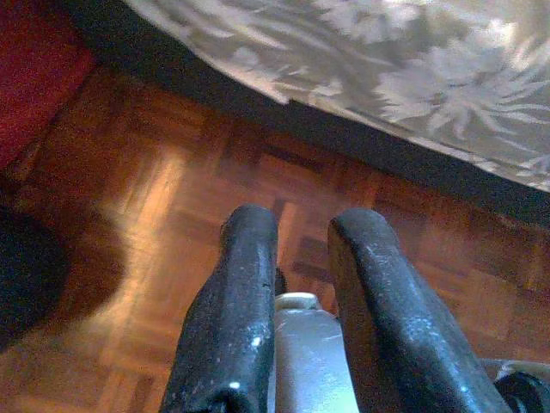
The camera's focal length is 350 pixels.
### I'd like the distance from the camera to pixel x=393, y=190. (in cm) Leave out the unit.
72.8

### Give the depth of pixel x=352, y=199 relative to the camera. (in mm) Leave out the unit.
711

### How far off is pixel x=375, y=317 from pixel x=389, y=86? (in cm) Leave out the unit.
41.6

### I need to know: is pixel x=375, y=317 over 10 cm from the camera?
no

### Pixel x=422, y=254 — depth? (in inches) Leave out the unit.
28.8

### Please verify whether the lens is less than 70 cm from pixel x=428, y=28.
yes

